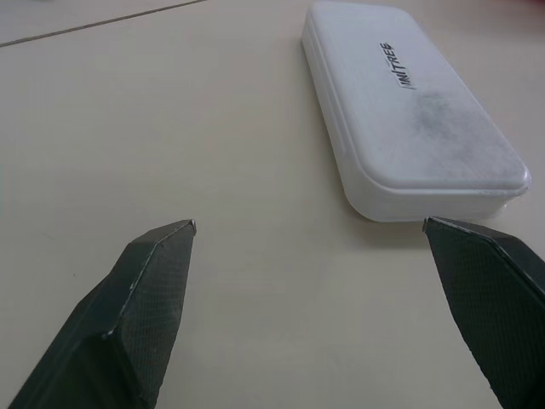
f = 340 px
Is the point at [450, 227] less than 50 mm from the camera?
Nope.
Could you estimate how far the point at [392, 74] is from the camera (millimeters)?
Roughly 181 mm.
i need the depth for the point at [525, 295]
Answer in millimeters.
Roughly 61 mm.
closer one? the point at [434, 231] / the point at [384, 167]
The point at [434, 231].
Report the depth value at the point at [480, 360]. Answer in millimeters.
Roughly 72 mm.
